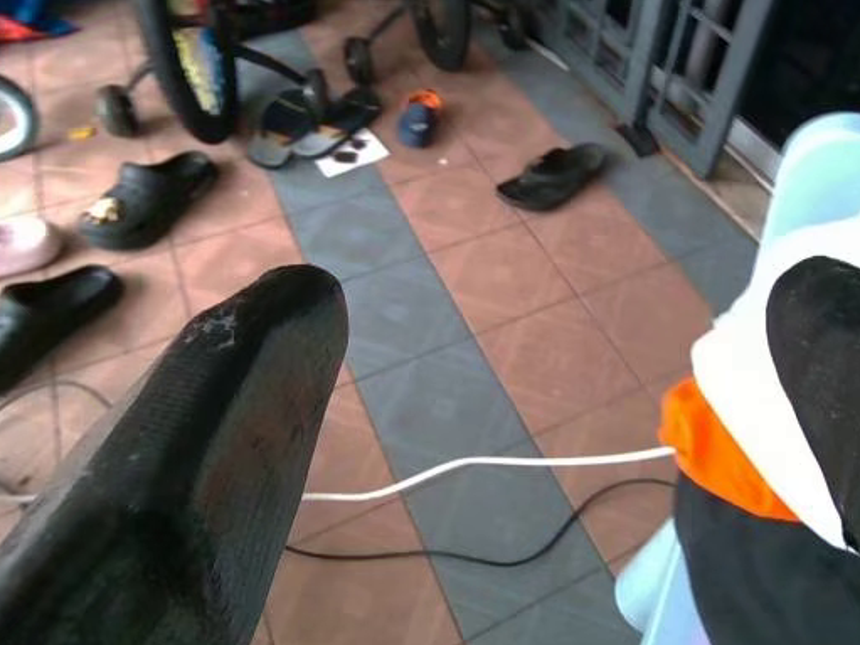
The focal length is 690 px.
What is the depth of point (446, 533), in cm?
87.0
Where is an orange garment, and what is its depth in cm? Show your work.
Position in the image: (712, 460)
Opposite edges: (666, 396), (754, 514)
Span in pixels = sqrt((754 - 666)^2 + (514 - 396)^2) = 147 px
True span ≈ 6.2 cm
Distance from the camera = focal length * true span / span in pixels = 690 * 6.2 / 147 = 29.1 cm
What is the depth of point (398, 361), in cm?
100.9
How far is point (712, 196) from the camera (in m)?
1.225
